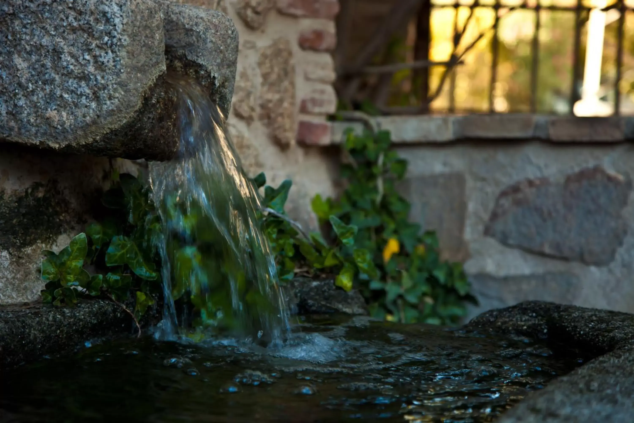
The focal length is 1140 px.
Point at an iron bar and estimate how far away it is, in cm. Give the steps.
Position in the image: (534, 61)
Endpoints: (532, 111), (538, 2)
Size in pixels = sqrt((538 - 532)**2 + (111 - 2)**2) = 109 px
Physical size ~ 32.8 cm
Distance from the camera = focal length * physical size / size in pixels = 1140 * 32.8 / 109 = 343.0 cm
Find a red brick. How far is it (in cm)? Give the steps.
Position in the image: (319, 101)
Endpoints: (299, 108), (336, 94)
Size in pixels = sqrt((336 - 299)**2 + (108 - 94)**2) = 40 px
Physical size ~ 10.3 cm
Distance from the camera = focal length * physical size / size in pixels = 1140 * 10.3 / 40 = 293.6 cm
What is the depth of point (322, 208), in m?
2.89
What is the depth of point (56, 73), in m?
2.02
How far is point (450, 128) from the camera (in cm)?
306.4
